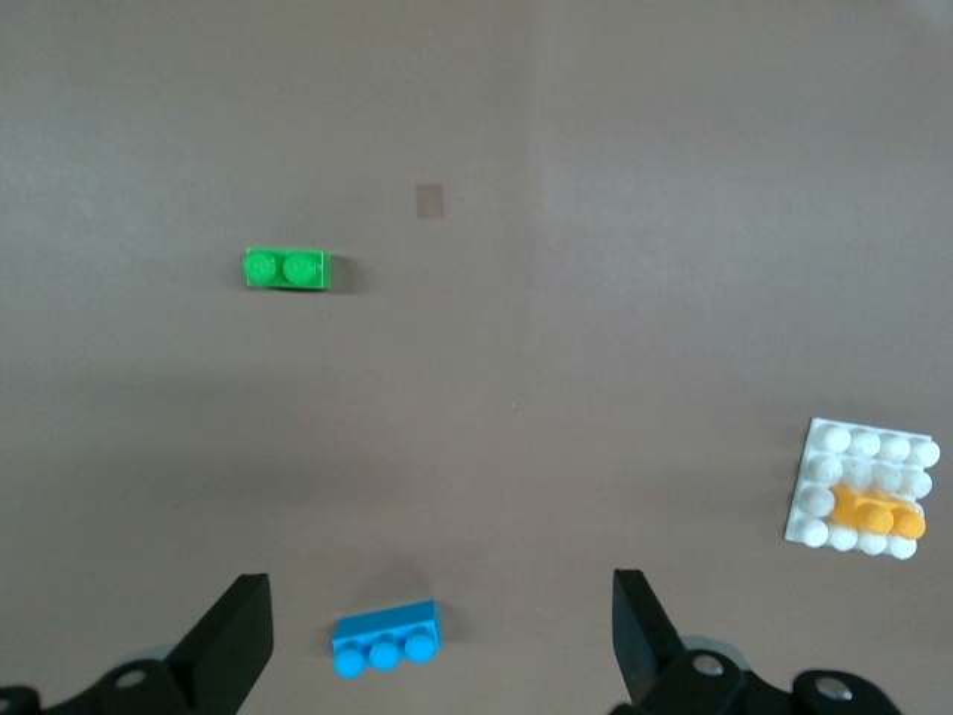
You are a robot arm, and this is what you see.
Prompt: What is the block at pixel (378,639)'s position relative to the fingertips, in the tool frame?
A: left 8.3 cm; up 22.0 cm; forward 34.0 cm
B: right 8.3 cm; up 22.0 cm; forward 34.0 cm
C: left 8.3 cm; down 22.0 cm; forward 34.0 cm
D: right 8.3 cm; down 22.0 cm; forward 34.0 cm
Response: C

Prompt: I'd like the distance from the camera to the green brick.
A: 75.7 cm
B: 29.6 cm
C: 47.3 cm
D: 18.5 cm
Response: C

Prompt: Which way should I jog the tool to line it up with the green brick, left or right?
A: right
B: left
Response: B

